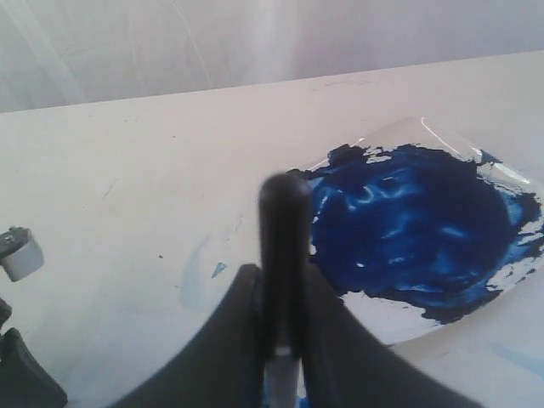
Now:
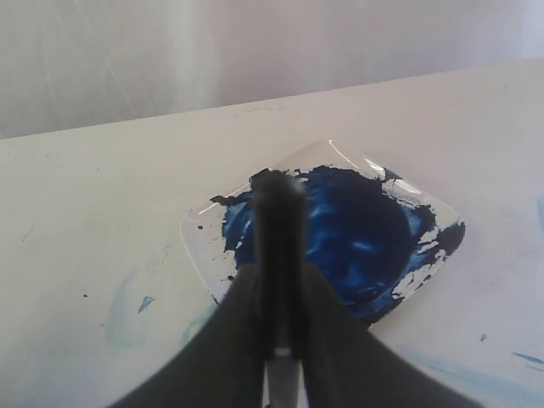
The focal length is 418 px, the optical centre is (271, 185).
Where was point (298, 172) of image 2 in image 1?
[381, 150]
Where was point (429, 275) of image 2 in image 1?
[533, 269]
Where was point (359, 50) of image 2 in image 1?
[454, 22]
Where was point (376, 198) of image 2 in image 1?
[470, 182]
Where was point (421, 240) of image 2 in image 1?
[522, 231]
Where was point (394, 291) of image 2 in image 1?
[489, 282]
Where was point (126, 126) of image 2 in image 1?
[202, 94]
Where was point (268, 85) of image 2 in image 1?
[348, 58]
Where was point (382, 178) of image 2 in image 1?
[478, 160]
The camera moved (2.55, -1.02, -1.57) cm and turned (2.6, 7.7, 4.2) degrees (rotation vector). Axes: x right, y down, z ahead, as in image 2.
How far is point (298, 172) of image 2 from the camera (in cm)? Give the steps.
In image 1: (381, 150)
Lens distortion: small
Without the rotation = (381, 150) rotated by (-2.6, -7.7, -4.2) degrees = (320, 164)
Shift in x = 320 - 298 = 22 px
Pixels from centre = 320 - 271 = 49 px
Depth = (focal length * move right - pixels from centre * move ahead) / shift = (418 * 2.55 - 49 * (-1.57)) / 22 = (1065.9 - (-76.93)) / 22 = 1142.83 / 22 = 51.9 cm
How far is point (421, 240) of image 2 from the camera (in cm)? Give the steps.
In image 1: (522, 231)
Lens distortion: small
Without the rotation = (522, 231) rotated by (-2.6, -7.7, -4.2) degrees = (455, 231)
Shift in x = 455 - 421 = 34 px
Pixels from centre = 455 - 271 = 184 px
Depth = (focal length * move right - pixels from centre * move ahead) / shift = (418 * 2.55 - 184 * (-1.57)) / 34 = (1065.9 - (-288.88)) / 34 = 1354.78 / 34 = 39.8 cm
